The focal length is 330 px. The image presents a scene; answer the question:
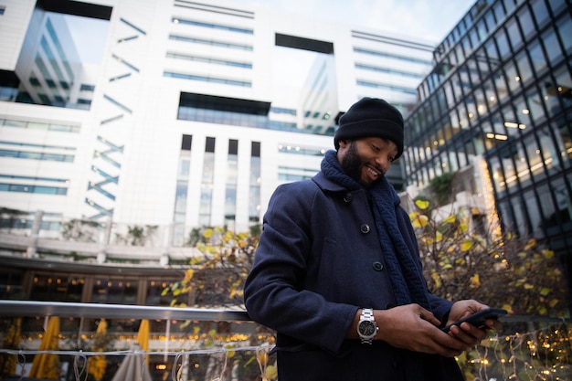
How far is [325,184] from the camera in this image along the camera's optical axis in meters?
1.41

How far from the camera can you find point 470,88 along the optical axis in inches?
893

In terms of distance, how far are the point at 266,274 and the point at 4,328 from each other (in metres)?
2.48

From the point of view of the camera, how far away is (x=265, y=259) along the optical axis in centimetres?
112

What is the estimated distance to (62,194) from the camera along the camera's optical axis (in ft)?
98.8

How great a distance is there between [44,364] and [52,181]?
1138 inches

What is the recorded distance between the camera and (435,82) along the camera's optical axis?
27.2 meters

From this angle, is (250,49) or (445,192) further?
(250,49)

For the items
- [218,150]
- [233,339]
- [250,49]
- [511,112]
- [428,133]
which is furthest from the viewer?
[250,49]

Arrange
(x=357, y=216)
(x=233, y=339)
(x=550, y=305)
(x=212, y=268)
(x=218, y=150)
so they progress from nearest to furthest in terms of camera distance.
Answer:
(x=357, y=216), (x=233, y=339), (x=212, y=268), (x=550, y=305), (x=218, y=150)

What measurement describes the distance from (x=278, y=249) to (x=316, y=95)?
50.2 m

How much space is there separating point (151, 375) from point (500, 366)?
2245 mm

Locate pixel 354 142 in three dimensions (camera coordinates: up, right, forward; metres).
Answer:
(0.22, 0.31, 1.49)

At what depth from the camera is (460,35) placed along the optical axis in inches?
1009

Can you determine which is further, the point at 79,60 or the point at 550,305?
the point at 79,60

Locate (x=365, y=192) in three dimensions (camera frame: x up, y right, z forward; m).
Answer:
(-0.01, 0.36, 1.47)

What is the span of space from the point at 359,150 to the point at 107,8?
51.6 metres

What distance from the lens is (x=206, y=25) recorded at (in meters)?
42.5

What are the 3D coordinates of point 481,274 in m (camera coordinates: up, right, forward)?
(-1.52, 3.54, 5.95)

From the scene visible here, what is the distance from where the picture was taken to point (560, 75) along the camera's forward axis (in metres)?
16.4

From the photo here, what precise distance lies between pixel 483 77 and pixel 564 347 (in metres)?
23.8

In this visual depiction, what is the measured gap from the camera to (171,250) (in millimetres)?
24969
